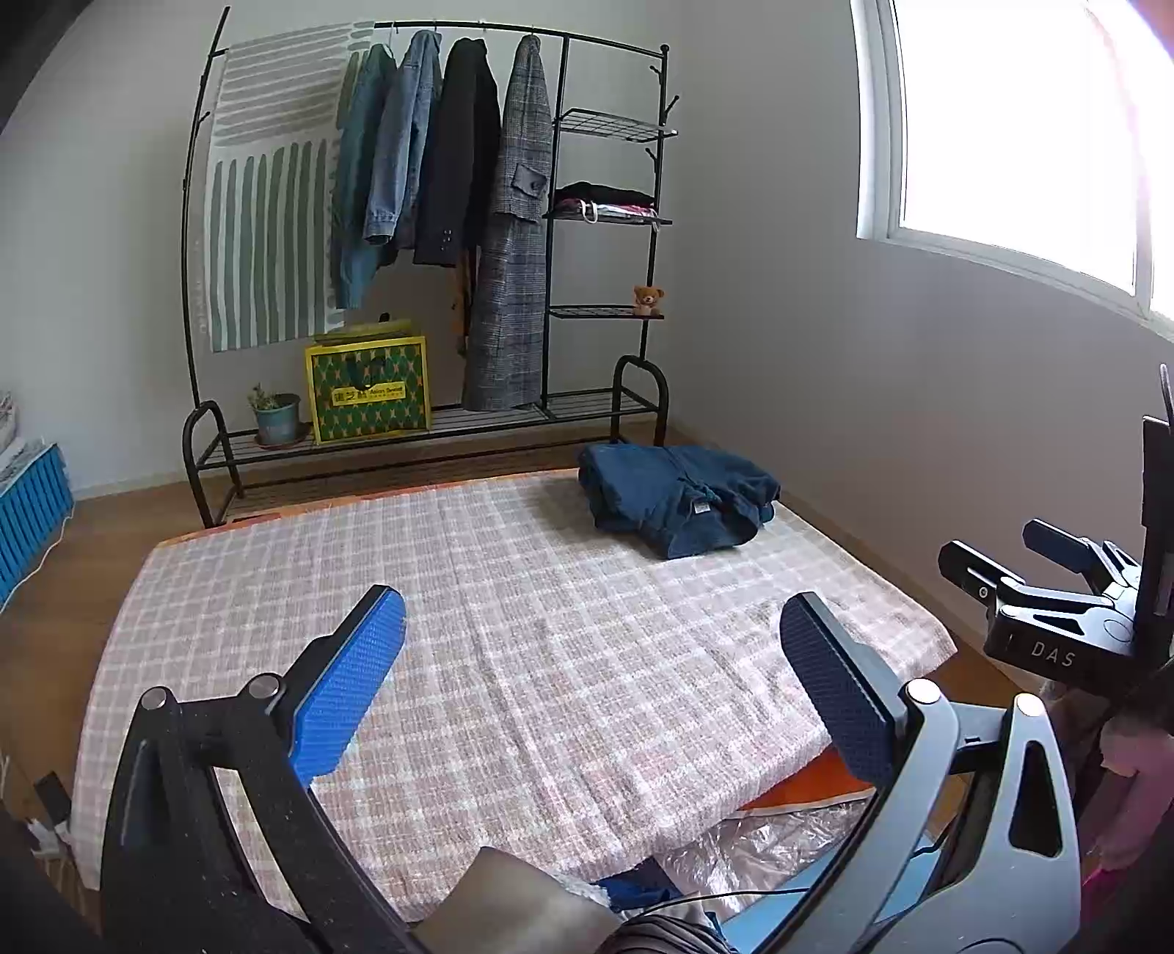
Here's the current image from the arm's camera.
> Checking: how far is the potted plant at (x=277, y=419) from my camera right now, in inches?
39.0 in
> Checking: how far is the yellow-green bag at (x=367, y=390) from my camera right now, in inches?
41.9 in
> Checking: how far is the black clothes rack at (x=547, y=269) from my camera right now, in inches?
44.6 in
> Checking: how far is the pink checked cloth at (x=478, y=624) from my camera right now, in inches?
19.0 in
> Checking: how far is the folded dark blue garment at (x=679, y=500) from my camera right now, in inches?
26.0 in
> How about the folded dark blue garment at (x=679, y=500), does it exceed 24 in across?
No
